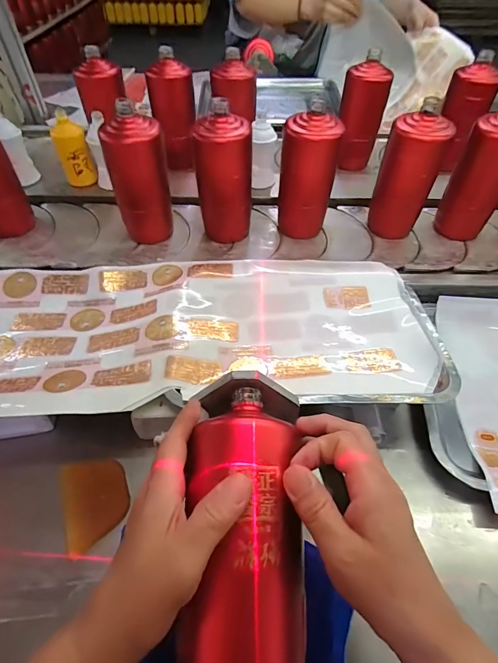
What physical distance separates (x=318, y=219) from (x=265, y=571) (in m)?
0.519

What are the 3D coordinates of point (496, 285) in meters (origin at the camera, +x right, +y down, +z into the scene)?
(0.364, -0.067, 0.546)

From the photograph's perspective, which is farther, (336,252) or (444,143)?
(336,252)

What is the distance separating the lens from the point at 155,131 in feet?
1.645

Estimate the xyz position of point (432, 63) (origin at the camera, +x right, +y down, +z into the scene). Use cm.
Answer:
(47.8, -69.8, 96.8)

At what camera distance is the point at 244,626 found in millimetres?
207

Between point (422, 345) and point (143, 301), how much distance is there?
337 millimetres

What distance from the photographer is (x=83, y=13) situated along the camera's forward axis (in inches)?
64.29

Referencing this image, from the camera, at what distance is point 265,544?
22.4 cm

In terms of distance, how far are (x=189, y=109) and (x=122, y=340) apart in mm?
513

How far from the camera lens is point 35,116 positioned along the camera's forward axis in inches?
34.08

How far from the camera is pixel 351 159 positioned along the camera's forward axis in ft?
2.487

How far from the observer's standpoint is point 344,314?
462 mm

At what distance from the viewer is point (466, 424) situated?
0.419 m

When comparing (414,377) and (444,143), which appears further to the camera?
(444,143)

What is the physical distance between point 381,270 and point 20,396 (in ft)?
1.479

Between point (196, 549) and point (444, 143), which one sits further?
point (444, 143)

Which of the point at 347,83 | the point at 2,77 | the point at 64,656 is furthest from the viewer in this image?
the point at 2,77

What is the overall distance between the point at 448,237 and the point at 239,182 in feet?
1.196

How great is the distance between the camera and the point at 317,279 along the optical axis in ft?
1.627

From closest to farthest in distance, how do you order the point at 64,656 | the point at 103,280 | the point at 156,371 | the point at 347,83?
1. the point at 64,656
2. the point at 156,371
3. the point at 103,280
4. the point at 347,83

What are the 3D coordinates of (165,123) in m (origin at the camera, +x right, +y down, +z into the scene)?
(-0.154, -0.384, 0.685)

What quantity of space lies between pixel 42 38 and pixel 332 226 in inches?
58.54
